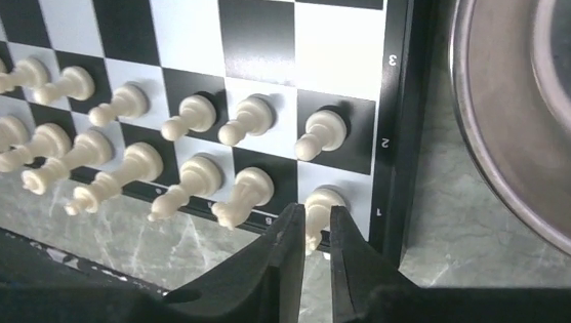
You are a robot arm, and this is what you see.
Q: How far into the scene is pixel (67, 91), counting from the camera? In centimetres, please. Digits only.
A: 21.3
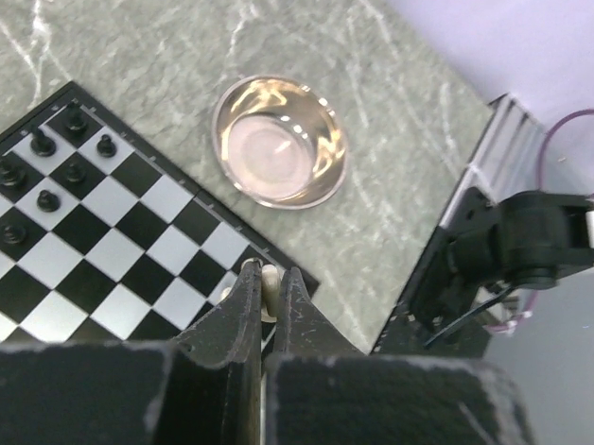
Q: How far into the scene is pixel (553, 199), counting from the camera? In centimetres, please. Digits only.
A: 36.5
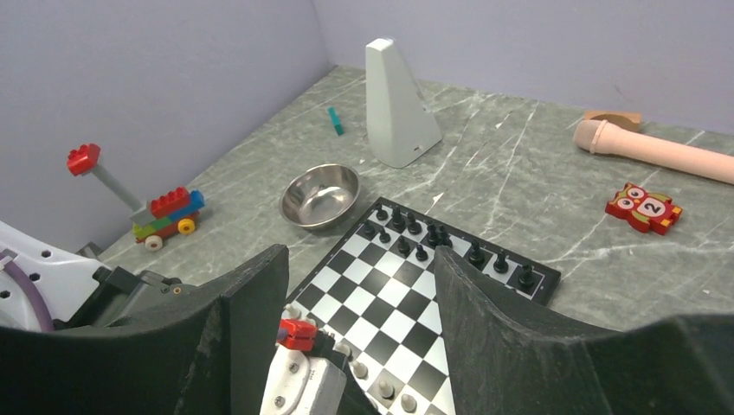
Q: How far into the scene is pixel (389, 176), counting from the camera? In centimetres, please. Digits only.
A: 64.8
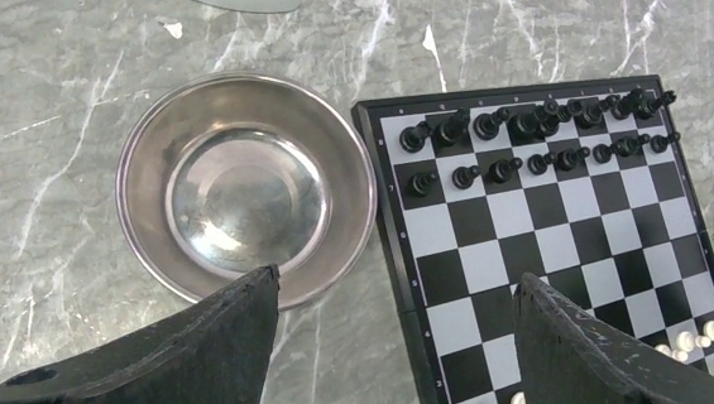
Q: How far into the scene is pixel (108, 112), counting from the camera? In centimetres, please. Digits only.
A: 33.8
